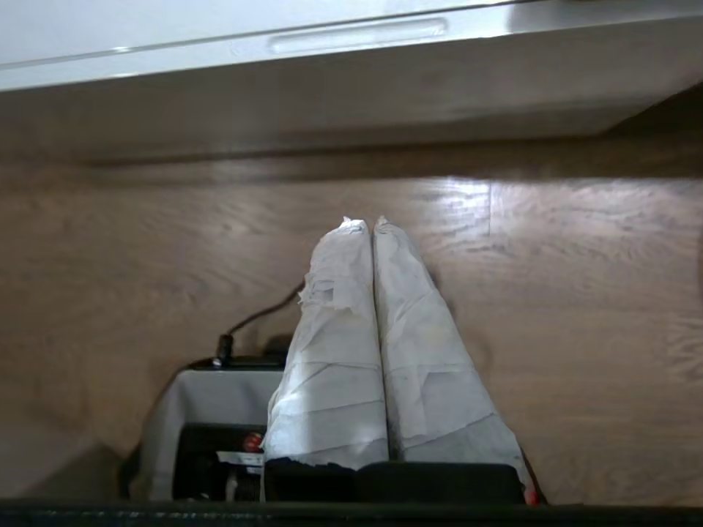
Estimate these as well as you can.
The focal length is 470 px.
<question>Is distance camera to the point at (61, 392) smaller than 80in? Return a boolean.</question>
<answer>True</answer>
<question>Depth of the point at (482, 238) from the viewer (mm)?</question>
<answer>864mm</answer>
